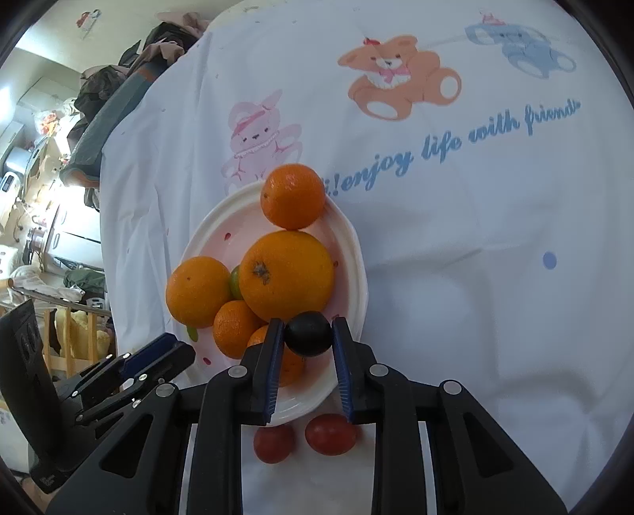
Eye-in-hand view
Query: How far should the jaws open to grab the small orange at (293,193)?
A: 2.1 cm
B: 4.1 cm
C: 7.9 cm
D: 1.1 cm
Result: B
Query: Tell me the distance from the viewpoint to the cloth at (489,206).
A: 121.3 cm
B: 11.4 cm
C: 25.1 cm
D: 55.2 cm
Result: B
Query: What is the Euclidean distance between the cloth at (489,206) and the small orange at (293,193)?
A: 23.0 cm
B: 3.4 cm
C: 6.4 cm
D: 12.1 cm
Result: D
